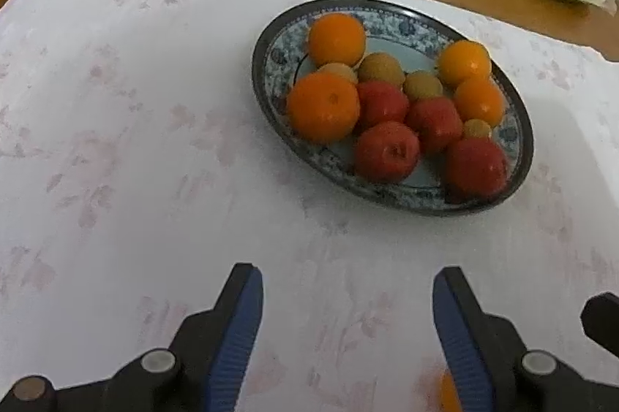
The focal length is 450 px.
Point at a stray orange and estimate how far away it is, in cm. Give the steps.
Location: (324, 101)
Edges: (287, 108), (360, 108)
Size in pixels = 360 - 287 = 73 px
Real size ≈ 3.5 cm
Distance = focal length * real size / size in pixels = 450 * 3.5 / 73 = 21.6 cm
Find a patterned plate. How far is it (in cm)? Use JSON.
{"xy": [409, 36], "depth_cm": 31.3}
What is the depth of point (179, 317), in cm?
16.4
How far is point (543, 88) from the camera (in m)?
0.341
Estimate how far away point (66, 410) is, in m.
0.063
